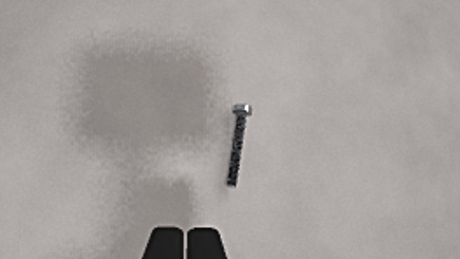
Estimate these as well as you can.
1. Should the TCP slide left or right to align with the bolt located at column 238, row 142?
right
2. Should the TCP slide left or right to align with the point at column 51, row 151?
left
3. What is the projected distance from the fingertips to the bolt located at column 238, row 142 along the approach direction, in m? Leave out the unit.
0.071
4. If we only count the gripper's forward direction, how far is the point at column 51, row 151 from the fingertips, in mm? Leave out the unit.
64
